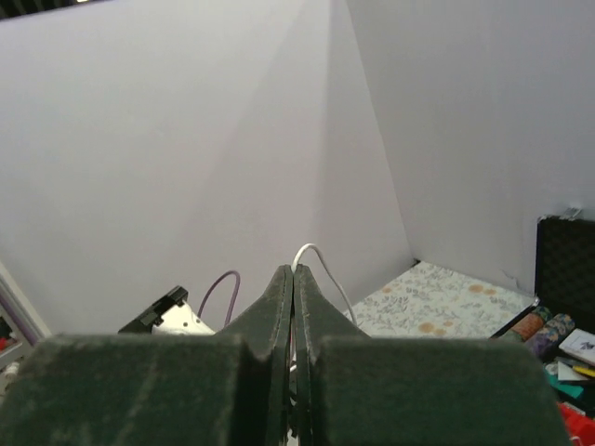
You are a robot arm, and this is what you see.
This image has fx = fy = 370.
[INFO] depth reading for the spot at pixel x=535, y=317: 79.3 cm.
[INFO] front-most of the spot at pixel x=382, y=136, the spot at pixel x=195, y=20: The spot at pixel x=195, y=20.
[INFO] point-to-point distance the spot at pixel x=135, y=156–the spot at pixel x=198, y=212: 19.6 cm.
[INFO] deeper of the spot at pixel x=135, y=156 and the spot at pixel x=478, y=256: The spot at pixel x=478, y=256.
[INFO] depth to the spot at pixel x=115, y=130: 80.7 cm.
[INFO] range the spot at pixel x=115, y=130 to the spot at pixel x=195, y=20: 31.6 cm.
[INFO] the spot at pixel x=198, y=212 distance to camera: 92.2 cm.
